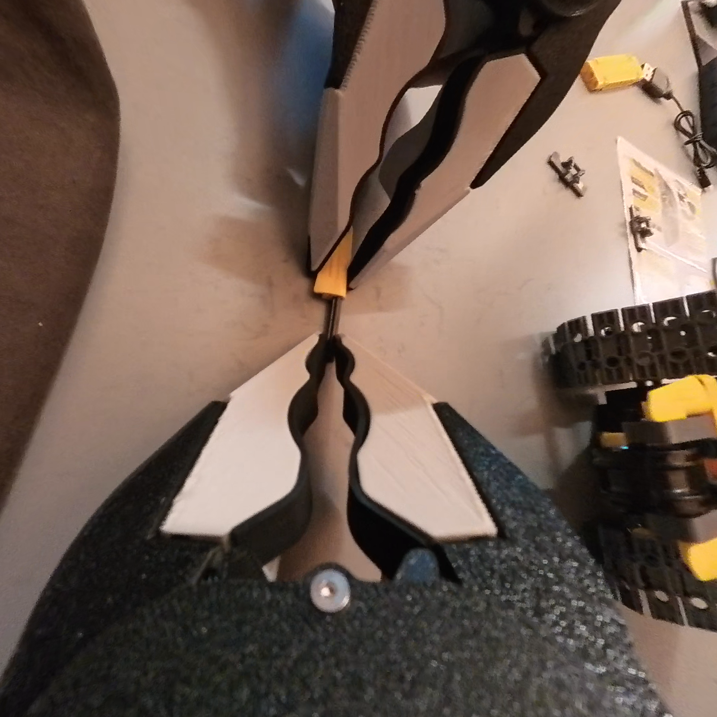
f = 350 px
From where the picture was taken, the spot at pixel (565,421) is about 21.5 centimeters away.
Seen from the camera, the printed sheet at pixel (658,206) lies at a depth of 32.7 centimeters.
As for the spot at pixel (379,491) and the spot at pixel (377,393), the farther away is the spot at pixel (377,393).
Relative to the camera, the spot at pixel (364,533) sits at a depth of 7.5 centimeters.
